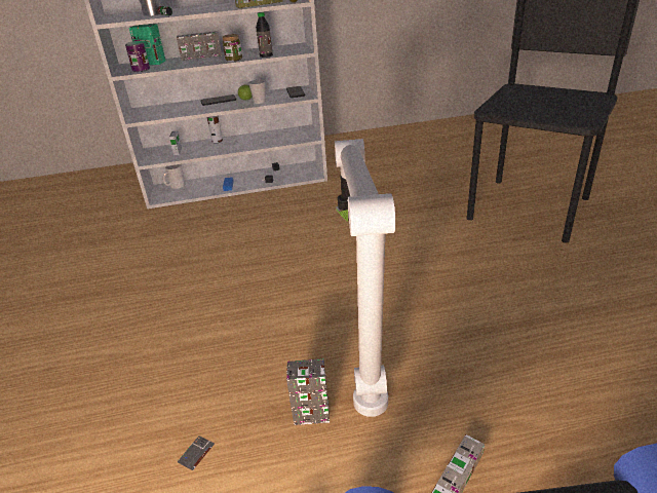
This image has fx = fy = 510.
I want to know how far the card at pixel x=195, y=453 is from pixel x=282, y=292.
0.66 m.
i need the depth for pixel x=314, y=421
1.34 m.
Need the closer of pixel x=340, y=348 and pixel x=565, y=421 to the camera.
Pixel x=565, y=421.
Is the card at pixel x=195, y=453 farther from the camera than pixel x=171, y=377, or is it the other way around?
Pixel x=171, y=377.
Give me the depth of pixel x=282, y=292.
1.82 m.
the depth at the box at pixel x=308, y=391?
1.28 m.
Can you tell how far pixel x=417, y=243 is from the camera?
2.02 m.
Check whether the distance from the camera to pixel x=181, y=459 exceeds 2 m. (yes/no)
No.
